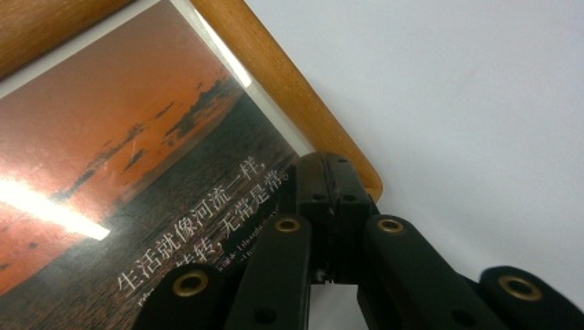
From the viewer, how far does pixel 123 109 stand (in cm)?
9.7

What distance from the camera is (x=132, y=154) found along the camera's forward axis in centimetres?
9.5

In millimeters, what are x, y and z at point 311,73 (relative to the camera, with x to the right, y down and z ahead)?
(12, -53, 173)

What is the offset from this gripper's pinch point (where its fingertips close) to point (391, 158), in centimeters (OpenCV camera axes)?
(4.0, -0.9, 3.2)

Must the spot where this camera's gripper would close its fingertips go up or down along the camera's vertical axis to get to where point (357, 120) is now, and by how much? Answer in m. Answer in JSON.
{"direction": "up", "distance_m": 0.030}

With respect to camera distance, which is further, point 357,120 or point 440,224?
point 357,120

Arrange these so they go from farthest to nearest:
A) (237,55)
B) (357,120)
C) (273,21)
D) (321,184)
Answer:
(273,21)
(357,120)
(237,55)
(321,184)

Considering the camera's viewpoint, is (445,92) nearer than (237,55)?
No

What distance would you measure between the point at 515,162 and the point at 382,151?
0.062 metres

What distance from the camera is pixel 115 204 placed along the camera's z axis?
0.092m

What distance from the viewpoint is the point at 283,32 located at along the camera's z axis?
19.0 cm

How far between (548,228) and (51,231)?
0.183 m

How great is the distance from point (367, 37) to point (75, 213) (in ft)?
0.569

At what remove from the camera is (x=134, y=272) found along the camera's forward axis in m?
0.090

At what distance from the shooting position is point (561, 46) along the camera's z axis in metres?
0.172

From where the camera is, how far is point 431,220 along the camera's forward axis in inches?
5.10

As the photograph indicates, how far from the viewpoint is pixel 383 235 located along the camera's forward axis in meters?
0.068

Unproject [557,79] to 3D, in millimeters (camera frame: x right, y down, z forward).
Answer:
(144, -46, 161)

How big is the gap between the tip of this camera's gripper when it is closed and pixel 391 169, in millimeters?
49

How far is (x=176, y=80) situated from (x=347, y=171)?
0.214 feet

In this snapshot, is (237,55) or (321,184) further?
(237,55)

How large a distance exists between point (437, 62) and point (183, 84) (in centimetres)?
14.2

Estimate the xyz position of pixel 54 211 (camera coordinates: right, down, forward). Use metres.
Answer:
(-0.071, 0.014, 0.089)

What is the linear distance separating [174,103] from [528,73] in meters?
0.184

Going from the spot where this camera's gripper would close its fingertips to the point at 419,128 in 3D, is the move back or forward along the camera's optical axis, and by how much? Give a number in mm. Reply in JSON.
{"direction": "forward", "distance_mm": 39}

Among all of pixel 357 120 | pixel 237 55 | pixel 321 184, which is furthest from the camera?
pixel 357 120

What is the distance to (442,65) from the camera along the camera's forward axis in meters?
0.170
